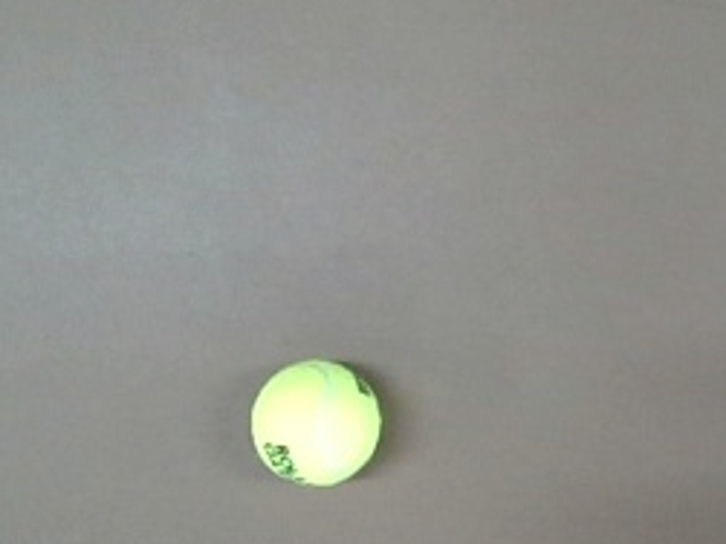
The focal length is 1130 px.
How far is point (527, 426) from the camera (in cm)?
64.2
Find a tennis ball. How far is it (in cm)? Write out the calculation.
Location: (313, 409)
Edges: (271, 468), (361, 378)
Size in the image = √((361 - 271)² + (468 - 378)²) = 127 px
Real size ≈ 6.7 cm
Distance = focal length · real size / size in the image = 1130 · 6.7 / 127 = 59.6 cm
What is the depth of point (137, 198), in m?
0.629
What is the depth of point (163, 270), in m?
0.633
